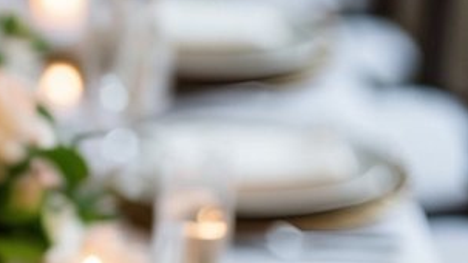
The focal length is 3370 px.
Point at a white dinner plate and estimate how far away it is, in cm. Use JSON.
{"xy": [271, 198], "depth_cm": 258.7}
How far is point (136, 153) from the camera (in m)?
2.71
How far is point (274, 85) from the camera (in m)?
2.95
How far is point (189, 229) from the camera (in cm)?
220.2
